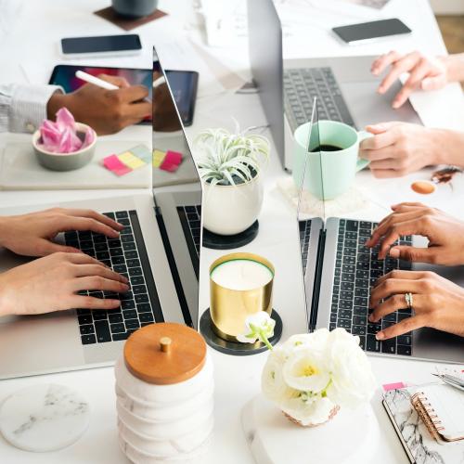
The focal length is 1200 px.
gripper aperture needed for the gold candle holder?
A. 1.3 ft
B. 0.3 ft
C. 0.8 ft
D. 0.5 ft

B. 0.3 ft

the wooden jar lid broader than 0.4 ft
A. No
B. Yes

A. No

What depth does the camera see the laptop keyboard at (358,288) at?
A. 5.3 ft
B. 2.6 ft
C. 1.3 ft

A. 5.3 ft

